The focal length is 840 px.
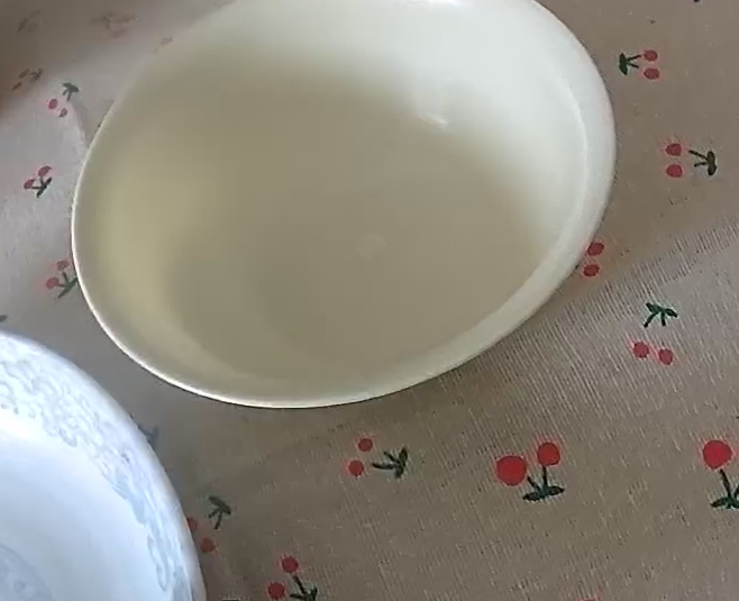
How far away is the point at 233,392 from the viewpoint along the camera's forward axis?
145 mm

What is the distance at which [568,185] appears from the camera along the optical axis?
0.518 feet

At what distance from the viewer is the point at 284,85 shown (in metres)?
0.20

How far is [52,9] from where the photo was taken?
294mm

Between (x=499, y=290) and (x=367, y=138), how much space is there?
0.170ft

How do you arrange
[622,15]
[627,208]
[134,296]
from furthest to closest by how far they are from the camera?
[622,15] > [627,208] > [134,296]

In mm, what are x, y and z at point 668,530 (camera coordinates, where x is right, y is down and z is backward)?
(61, 43, -156)

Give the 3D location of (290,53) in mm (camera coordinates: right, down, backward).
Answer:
(-17, -61, -201)

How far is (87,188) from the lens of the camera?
18.1 centimetres

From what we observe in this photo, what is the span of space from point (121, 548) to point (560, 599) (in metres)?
0.09

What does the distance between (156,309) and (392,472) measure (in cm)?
6.1

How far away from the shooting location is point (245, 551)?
173 millimetres

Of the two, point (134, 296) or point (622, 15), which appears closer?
point (134, 296)

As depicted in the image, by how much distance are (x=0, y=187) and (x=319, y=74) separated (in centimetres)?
11.8

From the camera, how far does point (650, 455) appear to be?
0.16 m

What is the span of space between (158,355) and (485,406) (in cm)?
7.0

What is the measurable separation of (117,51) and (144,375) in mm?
127

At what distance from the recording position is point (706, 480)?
0.16 meters

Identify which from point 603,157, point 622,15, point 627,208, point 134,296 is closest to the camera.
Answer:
point 603,157

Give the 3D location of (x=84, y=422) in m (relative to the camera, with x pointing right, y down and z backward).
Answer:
(-0.060, 0.026, -0.170)

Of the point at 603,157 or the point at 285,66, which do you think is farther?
the point at 285,66

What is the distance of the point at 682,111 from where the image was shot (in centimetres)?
20.1
